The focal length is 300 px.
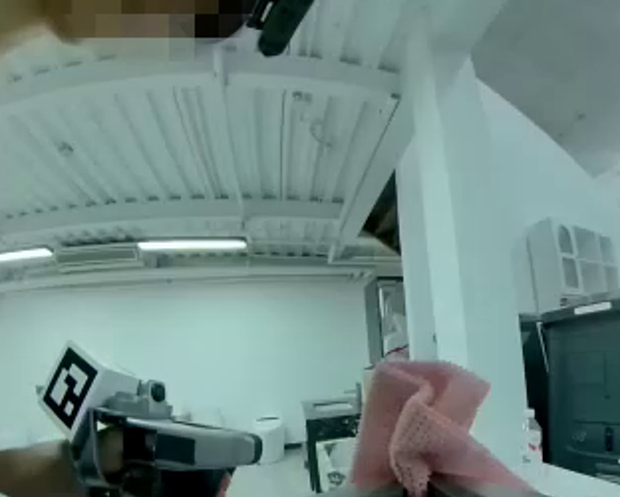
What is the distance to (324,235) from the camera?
3.83m

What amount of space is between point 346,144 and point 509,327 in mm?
2017

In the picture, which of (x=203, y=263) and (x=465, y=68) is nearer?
(x=465, y=68)

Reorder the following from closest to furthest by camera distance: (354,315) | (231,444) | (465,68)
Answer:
(231,444), (465,68), (354,315)

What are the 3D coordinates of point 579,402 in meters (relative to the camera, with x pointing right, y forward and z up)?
(0.906, 0.649, -0.509)

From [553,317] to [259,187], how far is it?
2735 mm

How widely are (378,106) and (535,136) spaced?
2065 millimetres

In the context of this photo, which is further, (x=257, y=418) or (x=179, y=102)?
(x=257, y=418)

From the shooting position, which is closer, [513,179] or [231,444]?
[231,444]

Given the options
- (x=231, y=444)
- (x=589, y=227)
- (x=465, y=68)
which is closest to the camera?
(x=231, y=444)

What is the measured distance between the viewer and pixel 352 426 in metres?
1.67

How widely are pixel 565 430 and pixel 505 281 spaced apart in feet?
2.07

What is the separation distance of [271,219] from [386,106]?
1676mm

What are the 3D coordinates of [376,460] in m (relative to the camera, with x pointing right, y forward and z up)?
(0.019, 0.088, -0.075)

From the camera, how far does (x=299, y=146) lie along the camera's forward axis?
8.364 feet

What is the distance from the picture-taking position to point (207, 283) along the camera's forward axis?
13.446 feet

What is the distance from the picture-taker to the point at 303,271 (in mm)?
4172

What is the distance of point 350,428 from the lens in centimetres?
166.1

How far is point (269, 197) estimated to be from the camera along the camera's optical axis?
320.9cm

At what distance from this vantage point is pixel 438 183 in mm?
1102

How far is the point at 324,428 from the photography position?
1676 millimetres

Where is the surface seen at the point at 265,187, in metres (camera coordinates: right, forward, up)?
(-0.431, 3.061, 0.576)

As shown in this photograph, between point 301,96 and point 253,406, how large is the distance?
328.8 cm
